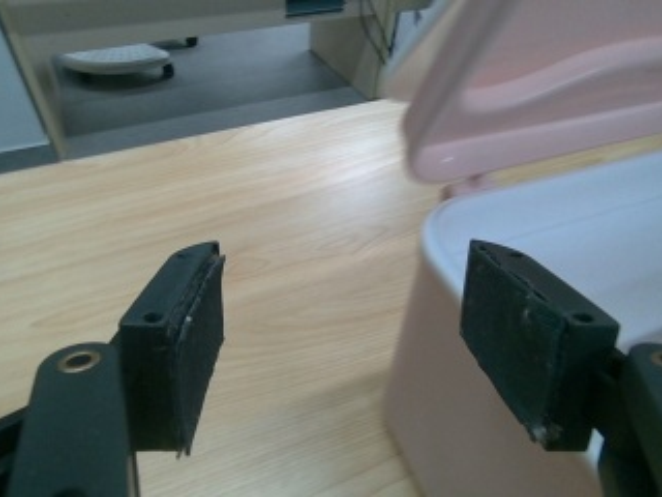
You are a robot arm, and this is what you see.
<question>What's the 3D distance the spot at column 7, row 88 to the spot at column 305, row 442, in inches? Answer in JSON.</question>
<answer>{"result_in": 54.6}</answer>
<question>How far apart, point to point, are the spot at column 509, row 270 and the spot at column 536, row 309, in inches? Answer in JSON.</question>
<answer>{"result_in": 0.5}</answer>
<question>If you stretched a string from the spot at column 127, row 359 straight to the spot at column 145, row 125, how long would it be, in inches? Answer in JSON.</question>
<answer>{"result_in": 64.9}</answer>
<question>Compute the depth of the spot at column 145, row 125 in camera coordinates. Use inches. Answer in JSON.</question>
<answer>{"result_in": 60.1}</answer>
<question>Estimate the depth separation of the spot at column 7, row 88 relative to the spot at column 305, row 442. Use inches. Answer in JSON.</question>
<answer>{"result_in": 36.6}</answer>
<question>Do you think the spot at column 127, row 359 or the spot at column 509, row 270 is closer to the camera? Answer in JSON.</question>
<answer>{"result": "spot at column 127, row 359"}</answer>
<question>Which has the larger depth value, the spot at column 536, row 309 or the spot at column 11, row 81? Answer in JSON.</question>
<answer>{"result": "spot at column 11, row 81"}</answer>
